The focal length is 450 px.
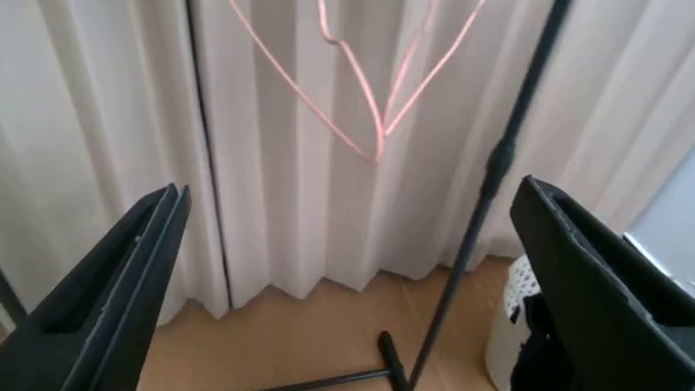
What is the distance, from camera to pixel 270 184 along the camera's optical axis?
3.759 feet

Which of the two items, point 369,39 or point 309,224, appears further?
point 309,224

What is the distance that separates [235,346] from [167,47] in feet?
2.837

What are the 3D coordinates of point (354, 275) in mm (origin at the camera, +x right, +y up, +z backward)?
(20, -254, -1432)

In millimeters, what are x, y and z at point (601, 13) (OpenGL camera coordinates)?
(549, 396, -1027)

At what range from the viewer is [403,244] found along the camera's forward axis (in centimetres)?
144.6

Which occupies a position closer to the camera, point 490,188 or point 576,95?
point 490,188

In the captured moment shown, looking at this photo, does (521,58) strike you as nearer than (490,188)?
No

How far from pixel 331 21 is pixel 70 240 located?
2.681ft

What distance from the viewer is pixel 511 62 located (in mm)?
1091

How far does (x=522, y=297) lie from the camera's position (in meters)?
1.080

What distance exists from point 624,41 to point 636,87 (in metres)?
0.168

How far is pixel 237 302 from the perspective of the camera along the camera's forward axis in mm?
1326

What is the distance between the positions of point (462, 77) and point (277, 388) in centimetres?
93.2

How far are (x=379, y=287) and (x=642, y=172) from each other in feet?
2.947

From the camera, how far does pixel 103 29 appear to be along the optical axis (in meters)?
0.783

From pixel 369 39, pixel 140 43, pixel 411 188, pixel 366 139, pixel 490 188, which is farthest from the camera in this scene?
pixel 411 188

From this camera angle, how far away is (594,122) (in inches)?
49.40

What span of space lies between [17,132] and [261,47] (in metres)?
0.522

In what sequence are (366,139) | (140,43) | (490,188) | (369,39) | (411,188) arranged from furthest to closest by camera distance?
(411,188) → (366,139) → (369,39) → (140,43) → (490,188)

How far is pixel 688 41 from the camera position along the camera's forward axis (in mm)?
1149

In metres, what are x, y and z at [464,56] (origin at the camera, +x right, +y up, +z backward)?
(0.259, 0.310, -1.040)

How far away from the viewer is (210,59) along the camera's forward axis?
839 mm
